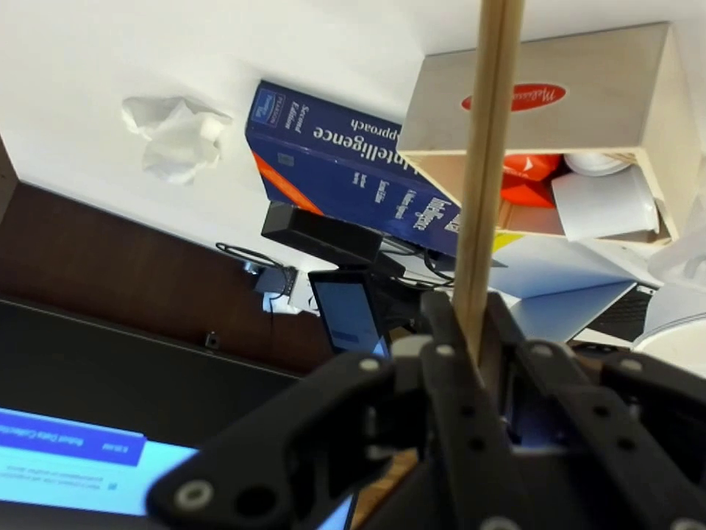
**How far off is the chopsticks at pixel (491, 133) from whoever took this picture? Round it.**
Roughly 5in.

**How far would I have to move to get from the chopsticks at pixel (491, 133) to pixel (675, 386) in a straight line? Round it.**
Roughly 3in.

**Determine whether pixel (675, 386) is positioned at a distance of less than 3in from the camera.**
No.

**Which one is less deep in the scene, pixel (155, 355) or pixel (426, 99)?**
Pixel (426, 99).

